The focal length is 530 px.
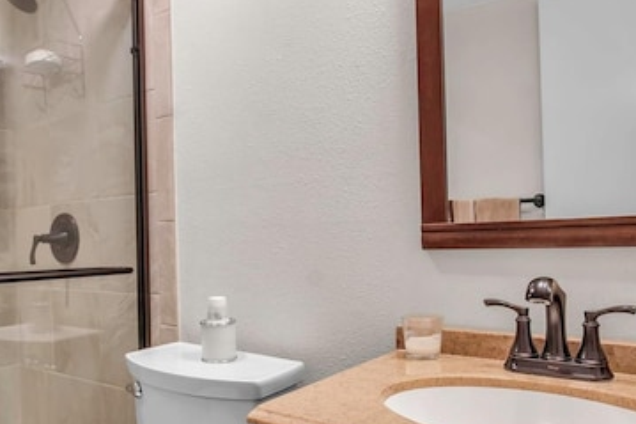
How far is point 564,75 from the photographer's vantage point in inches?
41.5

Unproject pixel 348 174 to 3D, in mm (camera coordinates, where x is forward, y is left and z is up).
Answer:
(1301, -72, 87)

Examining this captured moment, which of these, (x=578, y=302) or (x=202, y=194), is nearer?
(x=578, y=302)

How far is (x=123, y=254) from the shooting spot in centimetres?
166

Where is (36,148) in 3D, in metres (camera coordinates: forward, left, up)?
(1.56, 0.83, 0.18)

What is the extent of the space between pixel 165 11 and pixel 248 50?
1.30 feet

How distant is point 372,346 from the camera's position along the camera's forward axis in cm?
124

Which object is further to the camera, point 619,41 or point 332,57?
point 332,57

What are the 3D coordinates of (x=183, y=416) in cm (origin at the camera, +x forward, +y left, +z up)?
(117, 31, -46)

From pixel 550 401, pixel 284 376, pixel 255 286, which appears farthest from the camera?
pixel 255 286

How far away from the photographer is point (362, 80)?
129cm

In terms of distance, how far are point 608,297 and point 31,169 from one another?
4.98 feet

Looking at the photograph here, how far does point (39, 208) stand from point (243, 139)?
25.5 inches

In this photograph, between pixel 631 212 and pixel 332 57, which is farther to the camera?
pixel 332 57

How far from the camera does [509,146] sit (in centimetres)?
110

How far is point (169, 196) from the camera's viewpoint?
1.66m

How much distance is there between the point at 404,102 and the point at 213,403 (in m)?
0.80

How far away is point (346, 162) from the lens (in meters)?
1.30

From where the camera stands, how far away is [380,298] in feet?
4.04

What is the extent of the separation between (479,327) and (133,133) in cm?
122

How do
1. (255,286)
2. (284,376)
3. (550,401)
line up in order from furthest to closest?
(255,286), (284,376), (550,401)

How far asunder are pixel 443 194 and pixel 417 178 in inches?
3.0

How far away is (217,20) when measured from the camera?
1578 millimetres
